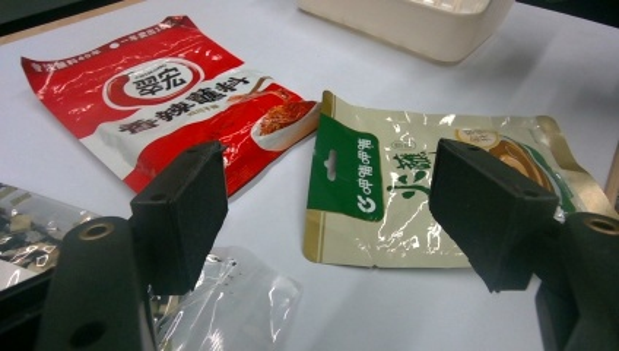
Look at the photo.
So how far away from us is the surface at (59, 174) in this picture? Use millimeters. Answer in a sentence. The z-distance from the camera to the surface at (59, 174) is 208 mm.
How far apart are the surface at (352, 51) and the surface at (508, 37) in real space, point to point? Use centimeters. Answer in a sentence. The 3D distance between the surface at (352, 51) and the surface at (508, 37) comes to 18.7 cm.
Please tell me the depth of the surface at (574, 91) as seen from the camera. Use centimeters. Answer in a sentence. Seen from the camera, the surface at (574, 91) lies at a depth of 28.9 cm.
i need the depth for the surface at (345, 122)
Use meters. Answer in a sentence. Seen from the camera, the surface at (345, 122) lies at a depth of 0.233 m.
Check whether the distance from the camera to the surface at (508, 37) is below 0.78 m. yes
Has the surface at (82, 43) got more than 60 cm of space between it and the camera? no
